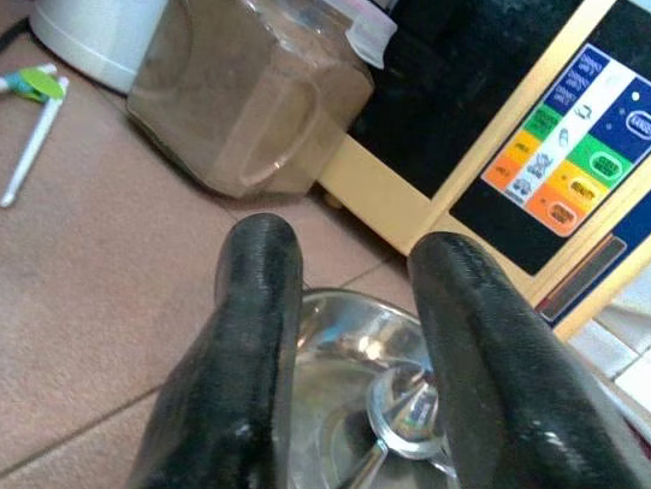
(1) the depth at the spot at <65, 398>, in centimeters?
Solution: Looks like 15.1 cm.
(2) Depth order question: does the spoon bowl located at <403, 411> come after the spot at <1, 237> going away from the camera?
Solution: yes
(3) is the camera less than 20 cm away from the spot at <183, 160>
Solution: no
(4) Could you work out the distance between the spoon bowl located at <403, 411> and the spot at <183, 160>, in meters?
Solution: Roughly 0.189 m in a straight line.
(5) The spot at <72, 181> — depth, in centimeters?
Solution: That's 23.5 cm.
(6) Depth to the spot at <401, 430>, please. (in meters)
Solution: Approximately 0.207 m.
